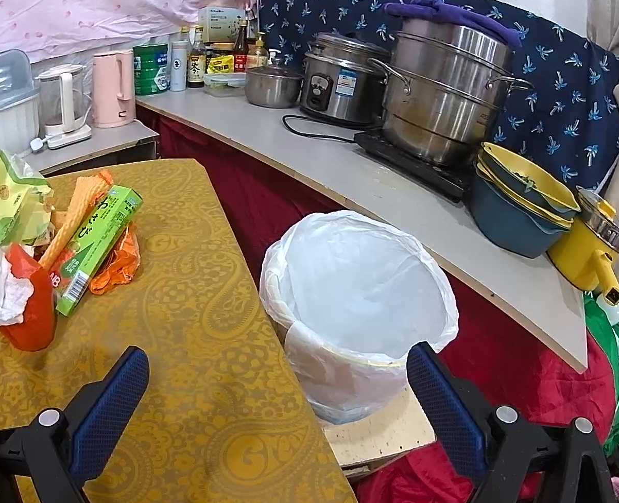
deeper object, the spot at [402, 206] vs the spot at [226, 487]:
The spot at [402, 206]
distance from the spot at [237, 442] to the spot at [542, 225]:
55.3 centimeters
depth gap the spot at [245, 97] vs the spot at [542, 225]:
54.3 centimeters
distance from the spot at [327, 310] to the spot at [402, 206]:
22.6 centimeters
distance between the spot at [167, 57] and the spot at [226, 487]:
118.0 centimeters
